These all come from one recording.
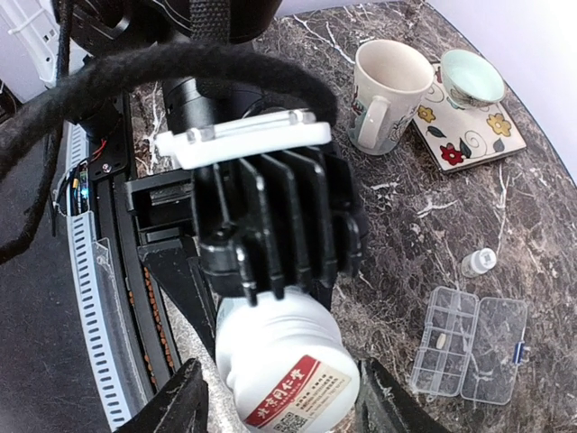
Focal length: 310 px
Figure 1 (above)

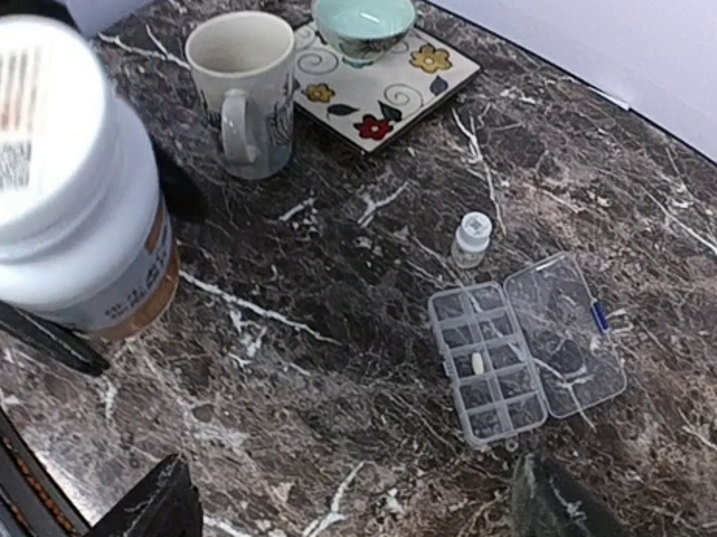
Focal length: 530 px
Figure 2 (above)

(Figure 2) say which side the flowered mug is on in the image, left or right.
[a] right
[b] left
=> b
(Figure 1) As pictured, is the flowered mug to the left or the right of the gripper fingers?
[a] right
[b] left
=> a
